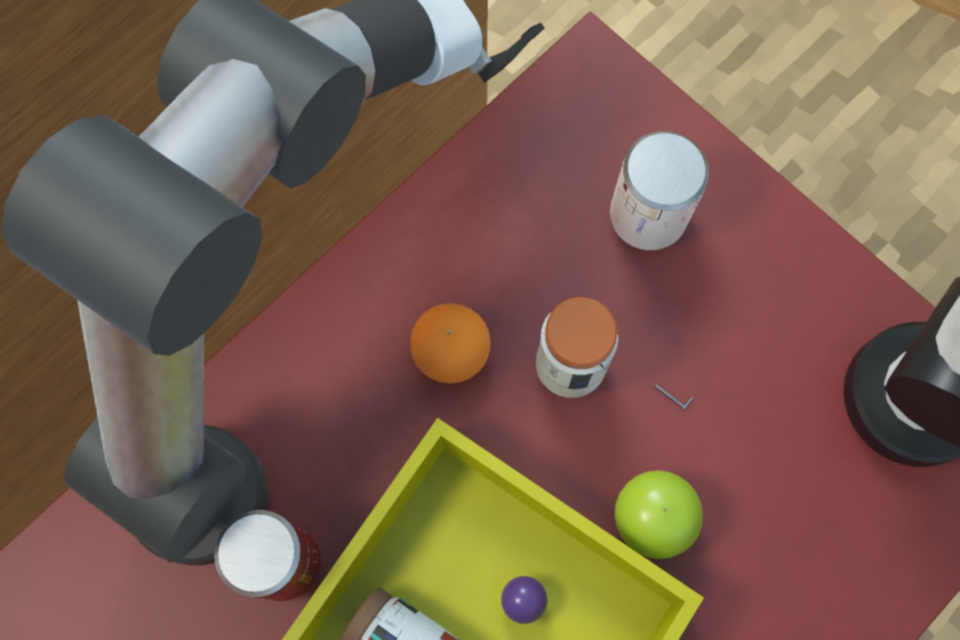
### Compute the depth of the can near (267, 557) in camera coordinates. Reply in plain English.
Maybe 33.5 inches.

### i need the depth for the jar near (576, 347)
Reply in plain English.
I'd estimate 35.4 inches.

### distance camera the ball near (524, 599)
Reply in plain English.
That's 36.2 inches.

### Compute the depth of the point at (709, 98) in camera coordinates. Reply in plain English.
It's roughly 72.4 inches from the lens.

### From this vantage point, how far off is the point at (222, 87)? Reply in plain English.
It's 25.8 inches away.

